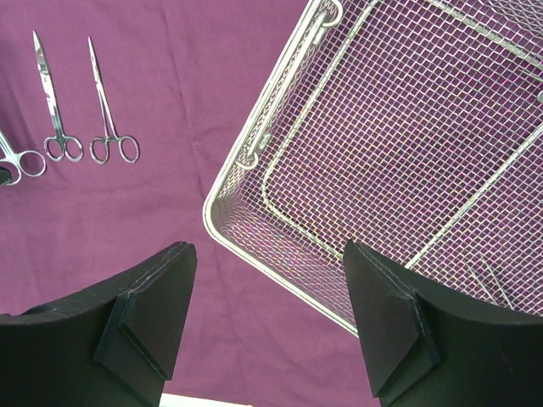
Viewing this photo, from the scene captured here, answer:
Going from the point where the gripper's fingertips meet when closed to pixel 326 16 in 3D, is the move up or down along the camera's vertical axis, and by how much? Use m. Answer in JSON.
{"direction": "up", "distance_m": 0.134}

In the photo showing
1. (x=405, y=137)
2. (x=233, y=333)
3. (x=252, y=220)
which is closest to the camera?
(x=405, y=137)

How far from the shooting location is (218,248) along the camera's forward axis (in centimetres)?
35.7

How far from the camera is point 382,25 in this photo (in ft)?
0.820

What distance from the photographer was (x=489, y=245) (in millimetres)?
277

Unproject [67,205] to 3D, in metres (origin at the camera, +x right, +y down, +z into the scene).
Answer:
(-0.246, 0.004, 0.403)

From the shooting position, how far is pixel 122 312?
0.260 feet

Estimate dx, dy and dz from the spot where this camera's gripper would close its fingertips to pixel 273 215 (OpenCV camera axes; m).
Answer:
(0.007, -0.006, 0.177)

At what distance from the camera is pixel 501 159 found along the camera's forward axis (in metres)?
0.254

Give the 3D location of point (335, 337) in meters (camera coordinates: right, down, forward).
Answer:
(0.069, 0.142, 0.349)

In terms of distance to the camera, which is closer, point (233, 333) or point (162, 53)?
point (162, 53)

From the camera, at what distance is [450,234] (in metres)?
0.283

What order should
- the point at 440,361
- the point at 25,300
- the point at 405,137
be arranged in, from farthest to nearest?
1. the point at 25,300
2. the point at 405,137
3. the point at 440,361

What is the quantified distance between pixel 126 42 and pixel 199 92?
0.087 m

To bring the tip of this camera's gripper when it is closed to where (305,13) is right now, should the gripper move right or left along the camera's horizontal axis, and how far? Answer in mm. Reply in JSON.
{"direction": "right", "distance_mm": 25}

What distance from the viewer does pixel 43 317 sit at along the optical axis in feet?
0.201

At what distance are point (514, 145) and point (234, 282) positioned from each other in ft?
0.931

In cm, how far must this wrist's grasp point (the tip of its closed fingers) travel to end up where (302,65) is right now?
14.8

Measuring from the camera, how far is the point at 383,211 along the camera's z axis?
0.970 feet

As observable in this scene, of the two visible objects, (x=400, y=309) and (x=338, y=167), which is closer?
(x=400, y=309)

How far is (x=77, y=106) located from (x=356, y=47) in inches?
11.40

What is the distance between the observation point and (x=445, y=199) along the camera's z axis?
27.5 cm

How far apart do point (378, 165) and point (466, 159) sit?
0.217 ft

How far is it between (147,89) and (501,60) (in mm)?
298

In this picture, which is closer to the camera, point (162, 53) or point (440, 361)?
point (440, 361)

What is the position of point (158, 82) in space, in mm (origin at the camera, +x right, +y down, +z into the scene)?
(-107, -115, 318)

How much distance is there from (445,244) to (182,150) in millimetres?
259
